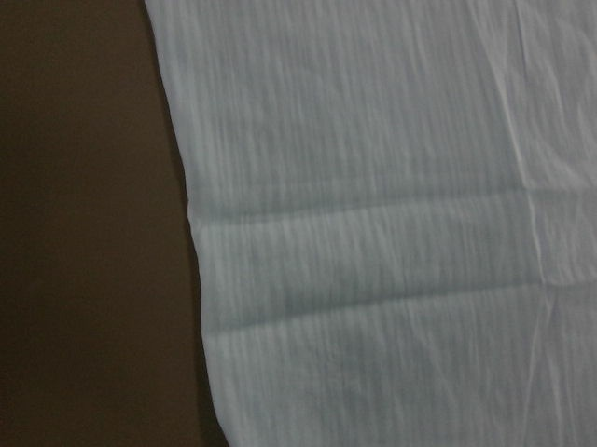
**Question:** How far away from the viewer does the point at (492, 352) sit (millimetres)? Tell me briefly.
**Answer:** The point at (492, 352) appears at a camera distance of 181 mm.

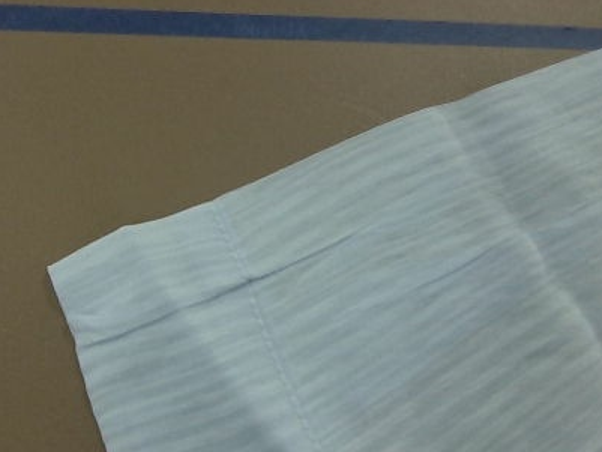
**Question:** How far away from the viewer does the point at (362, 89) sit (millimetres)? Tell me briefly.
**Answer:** The point at (362, 89) appears at a camera distance of 228 mm.

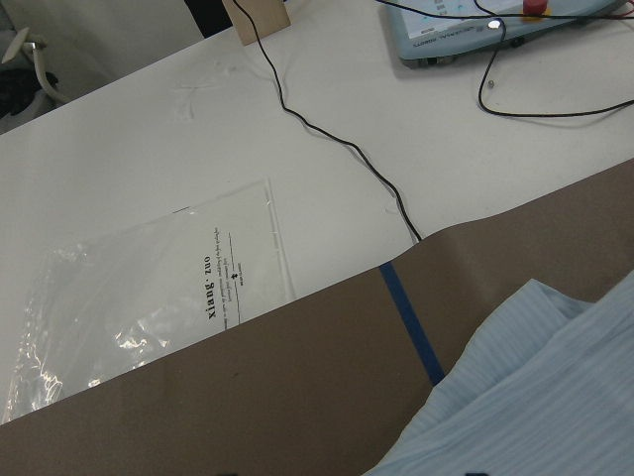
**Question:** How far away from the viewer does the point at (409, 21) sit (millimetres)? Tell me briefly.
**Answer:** The point at (409, 21) appears at a camera distance of 661 mm.

